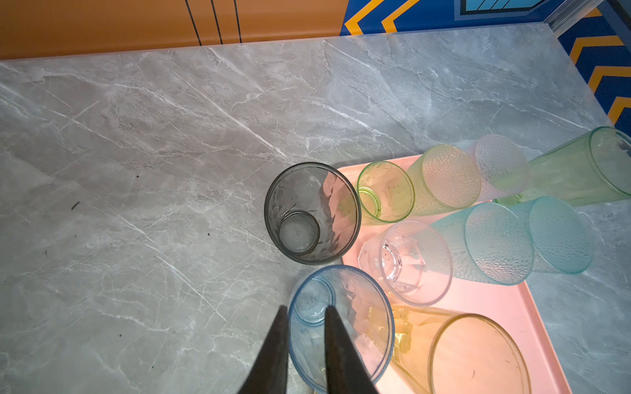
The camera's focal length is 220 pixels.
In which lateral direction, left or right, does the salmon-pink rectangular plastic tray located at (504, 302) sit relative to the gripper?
right
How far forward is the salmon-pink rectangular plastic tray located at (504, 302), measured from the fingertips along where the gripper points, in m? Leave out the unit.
0.162
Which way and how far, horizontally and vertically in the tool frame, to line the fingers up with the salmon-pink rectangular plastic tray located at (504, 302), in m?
right: 0.293, down: 0.197
